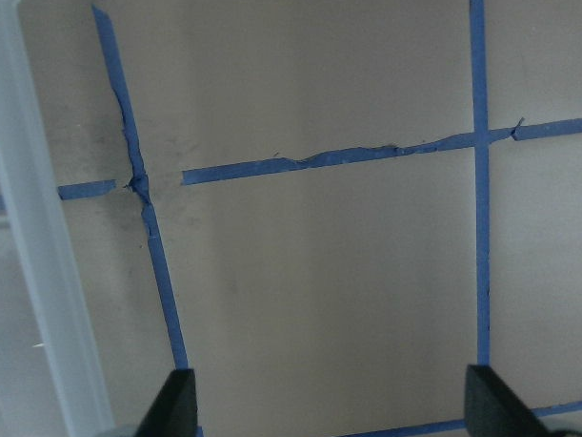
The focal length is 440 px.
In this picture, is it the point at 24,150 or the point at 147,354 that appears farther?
the point at 147,354

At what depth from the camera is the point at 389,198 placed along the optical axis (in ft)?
1.038

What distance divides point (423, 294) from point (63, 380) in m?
0.288

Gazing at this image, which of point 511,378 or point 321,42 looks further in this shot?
point 511,378

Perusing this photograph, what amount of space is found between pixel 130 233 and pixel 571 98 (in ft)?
1.063

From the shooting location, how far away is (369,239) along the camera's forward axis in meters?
0.324

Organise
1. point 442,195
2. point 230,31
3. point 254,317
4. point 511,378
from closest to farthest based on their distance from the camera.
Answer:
point 230,31, point 442,195, point 254,317, point 511,378

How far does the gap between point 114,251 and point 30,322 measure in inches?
3.47

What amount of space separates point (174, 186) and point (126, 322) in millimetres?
113

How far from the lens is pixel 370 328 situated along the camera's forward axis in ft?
1.131

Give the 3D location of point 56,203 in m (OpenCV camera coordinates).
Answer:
(-0.163, -0.010, 0.309)

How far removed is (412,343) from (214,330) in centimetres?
15.6

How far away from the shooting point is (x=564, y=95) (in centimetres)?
30.0

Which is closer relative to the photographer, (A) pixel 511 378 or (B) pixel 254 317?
(B) pixel 254 317

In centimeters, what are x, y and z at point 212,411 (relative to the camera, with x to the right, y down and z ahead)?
(-6.3, 15.7, 36.0)

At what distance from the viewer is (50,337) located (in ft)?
1.102

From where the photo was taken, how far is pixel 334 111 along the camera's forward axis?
0.298 metres

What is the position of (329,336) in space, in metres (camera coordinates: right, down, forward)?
(0.030, 0.092, 0.345)

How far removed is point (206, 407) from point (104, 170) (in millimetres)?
203

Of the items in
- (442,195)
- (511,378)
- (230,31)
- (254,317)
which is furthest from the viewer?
(511,378)

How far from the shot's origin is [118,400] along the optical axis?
353 mm

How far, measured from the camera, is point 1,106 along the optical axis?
29.0 centimetres

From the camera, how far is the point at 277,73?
0.952 feet
